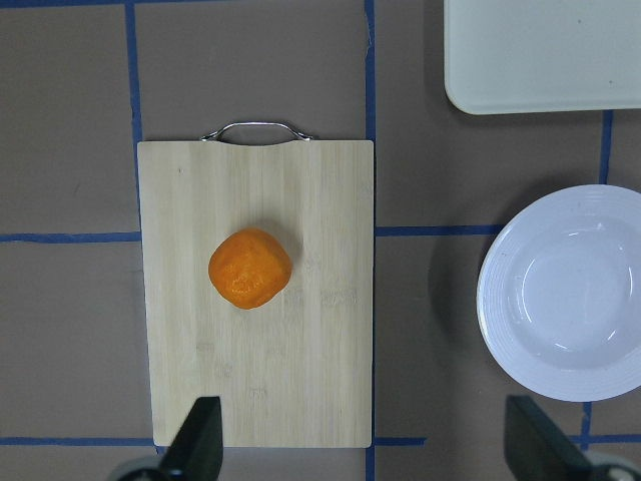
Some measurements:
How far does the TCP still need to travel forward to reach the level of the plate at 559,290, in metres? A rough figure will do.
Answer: 0.33
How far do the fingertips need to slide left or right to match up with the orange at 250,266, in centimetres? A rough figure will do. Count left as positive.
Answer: +8
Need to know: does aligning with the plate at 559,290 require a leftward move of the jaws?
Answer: no
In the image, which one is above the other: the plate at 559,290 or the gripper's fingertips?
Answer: the plate at 559,290
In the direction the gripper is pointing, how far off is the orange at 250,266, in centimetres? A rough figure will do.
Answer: 26
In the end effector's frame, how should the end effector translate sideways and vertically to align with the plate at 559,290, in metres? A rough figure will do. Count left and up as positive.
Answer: -0.23, -0.03
